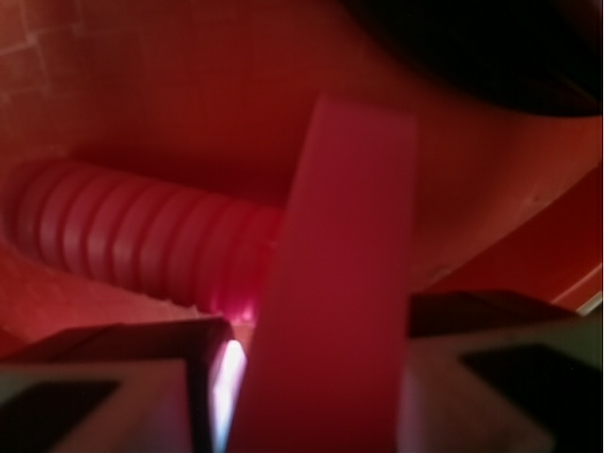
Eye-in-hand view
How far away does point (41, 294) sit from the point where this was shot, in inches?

2.8

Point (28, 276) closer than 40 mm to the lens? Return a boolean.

false

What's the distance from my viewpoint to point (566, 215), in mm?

68

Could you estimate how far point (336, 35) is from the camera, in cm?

4.9

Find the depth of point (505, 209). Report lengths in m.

0.070

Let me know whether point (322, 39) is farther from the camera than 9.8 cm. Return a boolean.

false

